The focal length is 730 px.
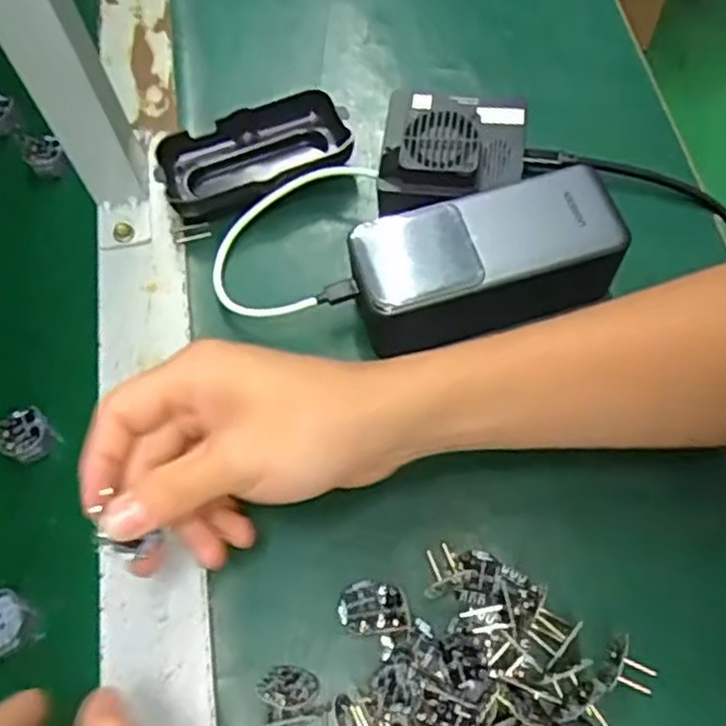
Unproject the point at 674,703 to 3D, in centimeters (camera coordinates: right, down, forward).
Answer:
(13.2, 14.4, 31.0)

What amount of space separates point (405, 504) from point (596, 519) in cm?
9.0

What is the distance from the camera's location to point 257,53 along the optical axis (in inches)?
18.54

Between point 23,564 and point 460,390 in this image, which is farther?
point 23,564

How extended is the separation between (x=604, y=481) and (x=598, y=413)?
5.7 cm

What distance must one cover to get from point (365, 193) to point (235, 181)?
0.255 feet

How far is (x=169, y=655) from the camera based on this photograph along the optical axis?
326mm

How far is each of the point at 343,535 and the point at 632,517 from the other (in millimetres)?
136

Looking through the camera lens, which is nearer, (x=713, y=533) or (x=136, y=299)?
(x=713, y=533)

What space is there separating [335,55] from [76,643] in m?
0.37

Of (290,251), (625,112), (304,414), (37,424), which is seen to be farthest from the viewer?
(625,112)

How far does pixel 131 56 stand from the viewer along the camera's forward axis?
477mm

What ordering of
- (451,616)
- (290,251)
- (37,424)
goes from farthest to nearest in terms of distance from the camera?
(290,251), (37,424), (451,616)

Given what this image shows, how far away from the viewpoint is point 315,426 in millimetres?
281

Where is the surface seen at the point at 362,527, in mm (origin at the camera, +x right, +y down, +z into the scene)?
(0, 78, 348)

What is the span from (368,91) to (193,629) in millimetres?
325

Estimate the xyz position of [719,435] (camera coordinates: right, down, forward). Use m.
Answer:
(0.156, 0.032, 0.321)

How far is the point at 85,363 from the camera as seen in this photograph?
0.41 m

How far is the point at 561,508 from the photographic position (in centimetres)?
34.7

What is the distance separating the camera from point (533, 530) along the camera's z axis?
34.4 cm

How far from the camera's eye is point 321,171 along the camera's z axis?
16.00 inches

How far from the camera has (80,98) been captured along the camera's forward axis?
0.35 meters
